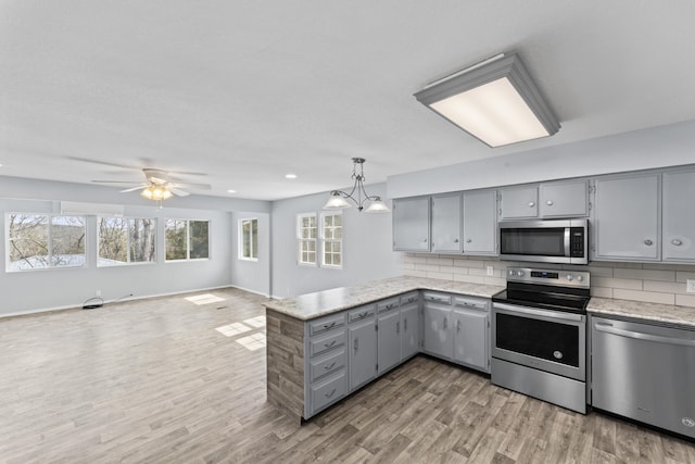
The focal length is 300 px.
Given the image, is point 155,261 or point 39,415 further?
point 155,261

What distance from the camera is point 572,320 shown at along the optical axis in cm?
264

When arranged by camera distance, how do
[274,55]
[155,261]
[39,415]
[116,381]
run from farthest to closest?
1. [155,261]
2. [116,381]
3. [39,415]
4. [274,55]

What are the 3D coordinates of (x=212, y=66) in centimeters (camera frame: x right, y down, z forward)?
(-72, -88, 158)

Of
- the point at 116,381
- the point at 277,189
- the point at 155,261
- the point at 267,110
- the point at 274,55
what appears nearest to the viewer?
the point at 274,55

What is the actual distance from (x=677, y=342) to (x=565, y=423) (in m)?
1.04

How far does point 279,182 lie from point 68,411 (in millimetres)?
3572

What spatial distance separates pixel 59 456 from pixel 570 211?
15.5 feet

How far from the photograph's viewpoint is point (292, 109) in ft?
6.91

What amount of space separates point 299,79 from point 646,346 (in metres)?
3.26

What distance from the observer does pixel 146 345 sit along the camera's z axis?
4.31 metres

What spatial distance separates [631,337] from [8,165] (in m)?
6.95

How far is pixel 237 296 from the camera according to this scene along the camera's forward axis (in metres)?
7.67

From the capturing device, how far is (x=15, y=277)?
19.1ft

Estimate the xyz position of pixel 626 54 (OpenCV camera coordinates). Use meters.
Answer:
(1.41, -0.90, 1.50)

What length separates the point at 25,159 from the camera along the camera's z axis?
11.2 ft

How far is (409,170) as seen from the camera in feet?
13.4

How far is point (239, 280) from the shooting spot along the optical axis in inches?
342

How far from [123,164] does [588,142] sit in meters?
5.15

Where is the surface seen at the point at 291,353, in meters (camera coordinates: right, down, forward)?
(-0.48, 1.05, 2.55)

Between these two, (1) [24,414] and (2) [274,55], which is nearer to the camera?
(2) [274,55]

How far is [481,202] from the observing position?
139 inches
